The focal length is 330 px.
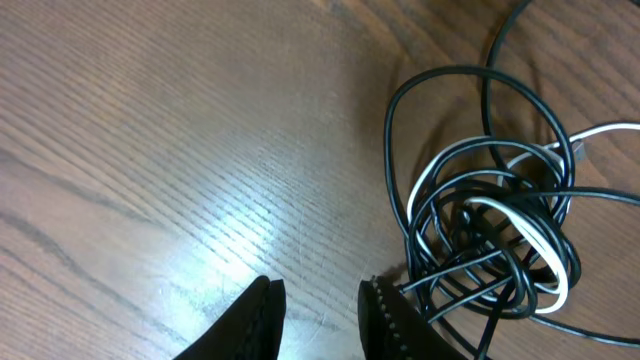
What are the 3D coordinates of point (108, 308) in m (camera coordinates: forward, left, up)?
(0.239, 0.159, -0.095)

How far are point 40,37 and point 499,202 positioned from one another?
0.992ft

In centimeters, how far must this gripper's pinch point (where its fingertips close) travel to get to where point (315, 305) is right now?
15.1

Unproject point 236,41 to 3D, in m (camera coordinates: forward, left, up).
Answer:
(0.208, 0.055, 0.090)

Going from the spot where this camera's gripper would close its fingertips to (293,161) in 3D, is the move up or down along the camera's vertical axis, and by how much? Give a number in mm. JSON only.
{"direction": "up", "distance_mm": 47}

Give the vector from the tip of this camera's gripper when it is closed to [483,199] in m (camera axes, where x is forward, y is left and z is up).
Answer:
(0.088, -0.092, 0.023)

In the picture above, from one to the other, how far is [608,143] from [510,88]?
7.6 cm

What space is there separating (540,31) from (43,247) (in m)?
0.370

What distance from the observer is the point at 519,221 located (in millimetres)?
172

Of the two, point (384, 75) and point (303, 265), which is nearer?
point (384, 75)

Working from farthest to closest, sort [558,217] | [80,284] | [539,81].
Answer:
[80,284], [539,81], [558,217]

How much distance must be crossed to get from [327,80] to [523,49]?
127 mm

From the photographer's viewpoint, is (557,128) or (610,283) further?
(610,283)

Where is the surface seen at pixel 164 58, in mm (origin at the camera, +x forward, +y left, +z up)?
(211, 103, 80)

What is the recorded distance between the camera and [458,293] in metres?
0.228

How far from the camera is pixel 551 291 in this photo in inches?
7.26

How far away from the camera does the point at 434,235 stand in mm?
222

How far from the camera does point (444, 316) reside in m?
0.234

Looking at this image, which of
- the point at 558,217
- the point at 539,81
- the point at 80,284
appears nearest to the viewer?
the point at 558,217

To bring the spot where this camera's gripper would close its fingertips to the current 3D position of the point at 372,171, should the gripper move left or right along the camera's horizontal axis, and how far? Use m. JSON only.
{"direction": "right", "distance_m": 0.035}

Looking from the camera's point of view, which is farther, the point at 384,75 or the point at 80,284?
the point at 80,284

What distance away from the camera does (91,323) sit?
24.2 centimetres

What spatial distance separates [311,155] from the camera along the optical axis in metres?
0.218

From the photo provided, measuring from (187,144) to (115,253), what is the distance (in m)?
0.097

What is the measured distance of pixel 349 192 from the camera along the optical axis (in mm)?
222

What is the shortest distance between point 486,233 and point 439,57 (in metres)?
0.114

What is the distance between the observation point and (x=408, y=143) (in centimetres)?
21.6
